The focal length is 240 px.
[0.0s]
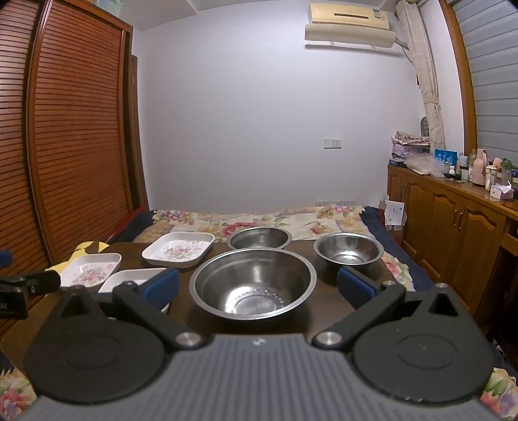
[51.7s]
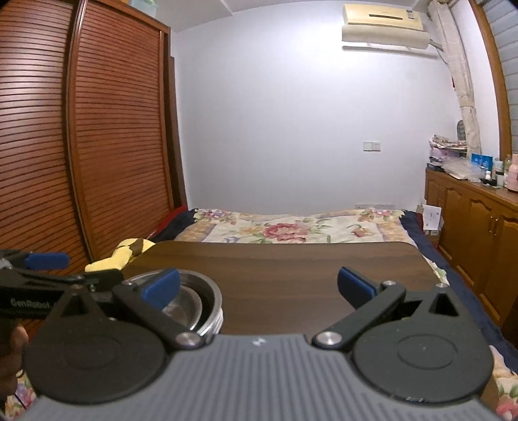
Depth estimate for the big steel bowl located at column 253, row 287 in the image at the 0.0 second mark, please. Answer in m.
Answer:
0.38 m
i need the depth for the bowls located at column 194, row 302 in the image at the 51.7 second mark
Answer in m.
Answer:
0.27 m
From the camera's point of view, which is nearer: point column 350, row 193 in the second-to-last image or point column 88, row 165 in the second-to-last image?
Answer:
point column 88, row 165 in the second-to-last image
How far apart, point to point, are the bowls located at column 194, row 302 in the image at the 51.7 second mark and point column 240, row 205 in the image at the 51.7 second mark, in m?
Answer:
2.26 m
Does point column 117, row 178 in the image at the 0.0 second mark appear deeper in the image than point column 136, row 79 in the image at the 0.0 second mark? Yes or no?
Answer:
no
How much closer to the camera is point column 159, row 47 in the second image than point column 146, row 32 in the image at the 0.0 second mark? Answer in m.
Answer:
0.75 m
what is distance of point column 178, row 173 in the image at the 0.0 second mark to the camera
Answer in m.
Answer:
2.38 m
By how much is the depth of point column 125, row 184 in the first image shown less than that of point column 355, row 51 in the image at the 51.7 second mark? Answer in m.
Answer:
0.46 m
